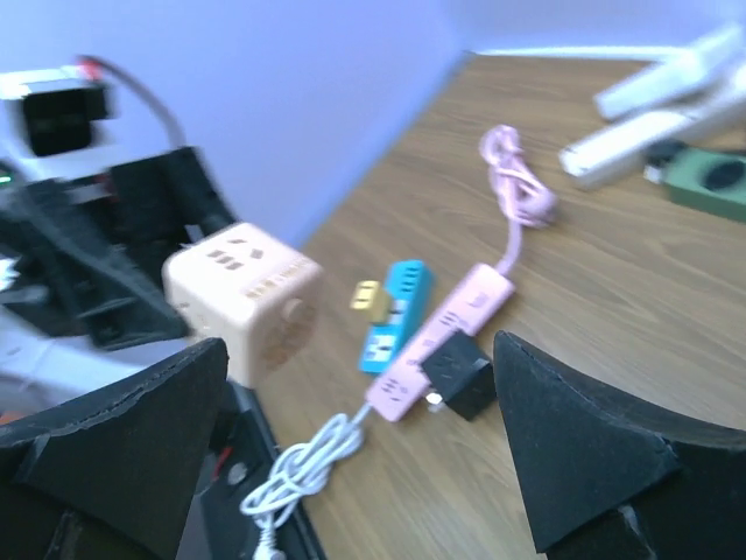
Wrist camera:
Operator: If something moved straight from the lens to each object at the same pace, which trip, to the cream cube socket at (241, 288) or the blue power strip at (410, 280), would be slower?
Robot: The blue power strip
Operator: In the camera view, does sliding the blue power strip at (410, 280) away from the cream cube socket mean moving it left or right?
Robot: Right
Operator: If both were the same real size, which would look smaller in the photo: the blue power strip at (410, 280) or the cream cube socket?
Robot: The blue power strip
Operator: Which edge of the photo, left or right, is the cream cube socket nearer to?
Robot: Left
